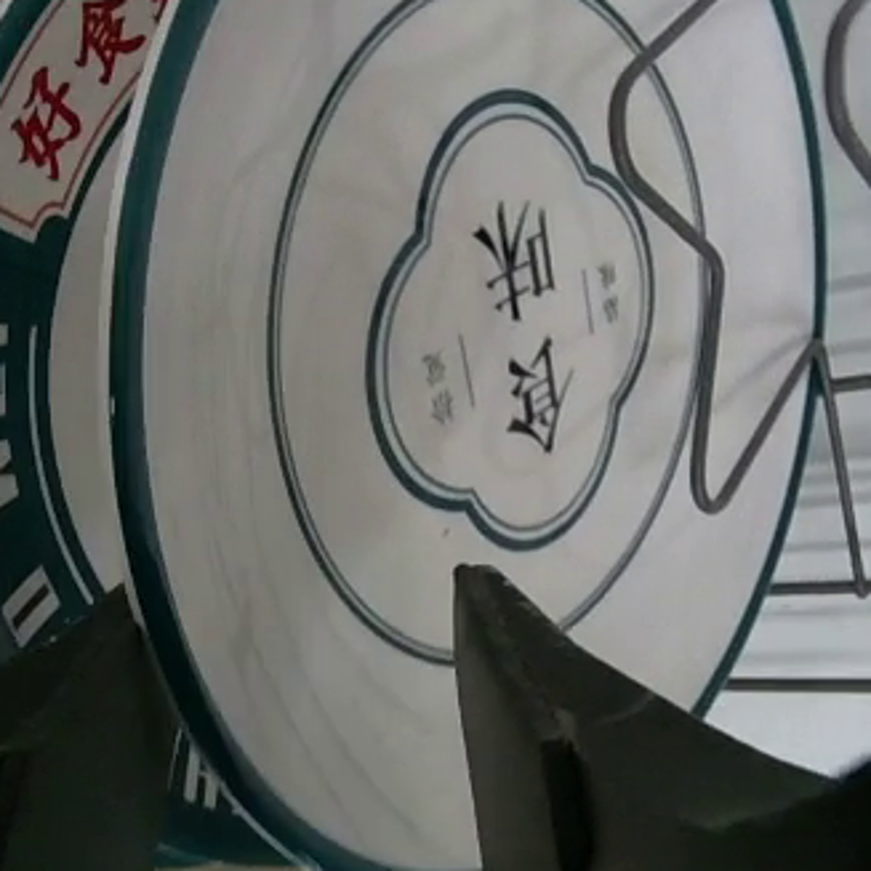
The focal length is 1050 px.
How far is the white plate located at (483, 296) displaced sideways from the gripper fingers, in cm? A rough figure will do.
3 cm right.
